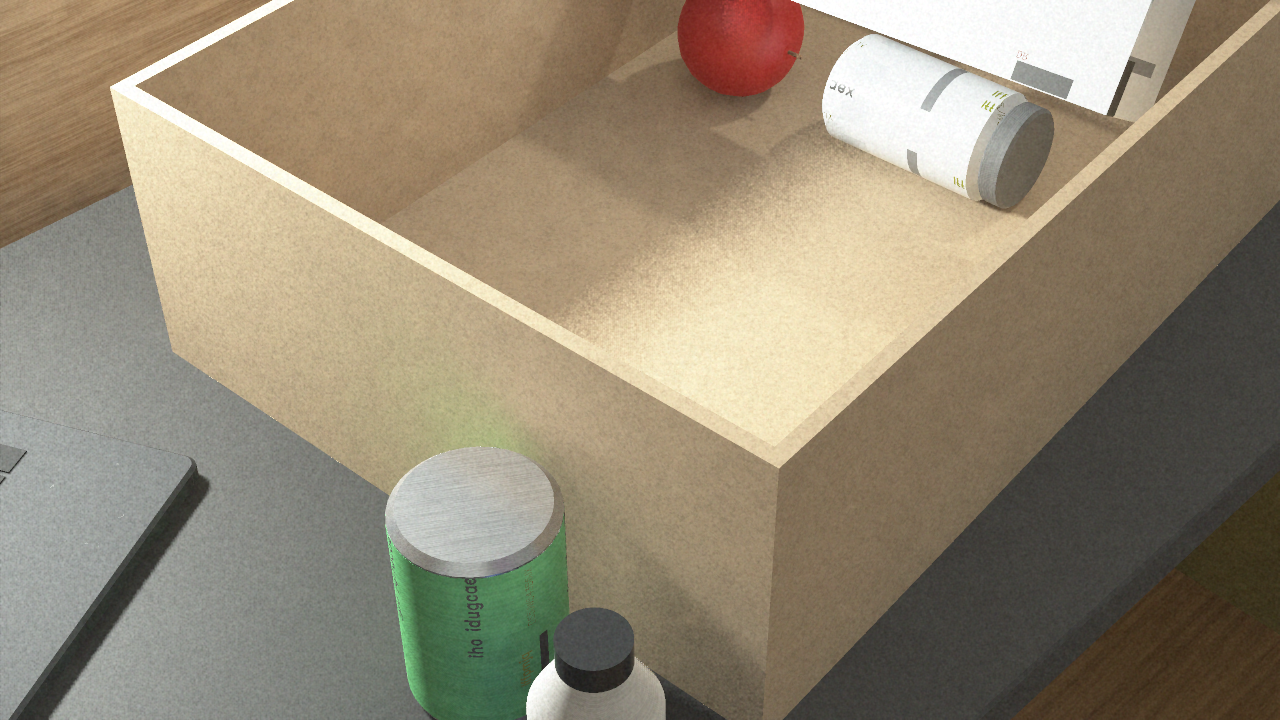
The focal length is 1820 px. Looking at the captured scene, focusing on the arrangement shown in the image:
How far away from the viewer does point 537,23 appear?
3.603 ft

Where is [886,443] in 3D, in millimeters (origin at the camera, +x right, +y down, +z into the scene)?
(102, 35, 756)

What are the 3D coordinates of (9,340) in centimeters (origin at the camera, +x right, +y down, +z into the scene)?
(-34.4, -1.1, 99.4)

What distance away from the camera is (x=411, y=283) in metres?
0.785

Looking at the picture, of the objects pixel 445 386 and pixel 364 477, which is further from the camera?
pixel 364 477

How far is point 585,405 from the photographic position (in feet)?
2.446

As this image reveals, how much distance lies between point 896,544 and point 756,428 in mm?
137

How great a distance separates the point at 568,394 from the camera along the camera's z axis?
0.750 meters

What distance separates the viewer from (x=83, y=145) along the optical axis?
114.3 centimetres

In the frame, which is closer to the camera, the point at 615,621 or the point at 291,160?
the point at 615,621

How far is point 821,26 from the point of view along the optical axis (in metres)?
1.223

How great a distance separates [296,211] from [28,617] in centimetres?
22.4

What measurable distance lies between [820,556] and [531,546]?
0.120m

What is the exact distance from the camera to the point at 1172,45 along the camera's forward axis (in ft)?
3.153

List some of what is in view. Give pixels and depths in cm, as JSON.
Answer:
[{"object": "jar", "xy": [937, 121], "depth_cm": 104.5}]

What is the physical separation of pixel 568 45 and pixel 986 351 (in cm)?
43.0

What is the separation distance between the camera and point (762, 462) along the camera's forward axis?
2.250 ft

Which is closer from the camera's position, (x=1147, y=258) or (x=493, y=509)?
(x=493, y=509)
